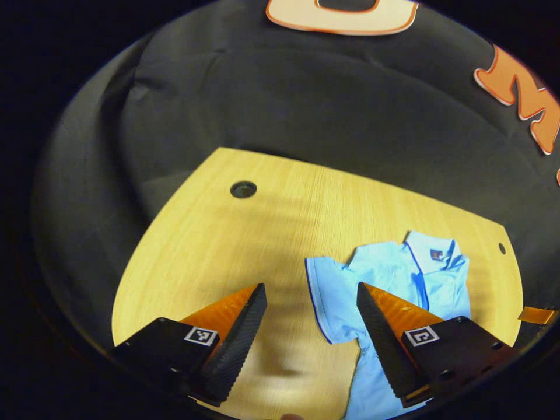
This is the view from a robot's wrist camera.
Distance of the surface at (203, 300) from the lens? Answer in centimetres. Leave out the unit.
24
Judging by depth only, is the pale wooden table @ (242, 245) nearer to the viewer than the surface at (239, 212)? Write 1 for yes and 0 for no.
1
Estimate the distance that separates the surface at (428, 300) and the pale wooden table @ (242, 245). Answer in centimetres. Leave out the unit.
35
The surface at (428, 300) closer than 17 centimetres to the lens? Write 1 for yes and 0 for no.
0
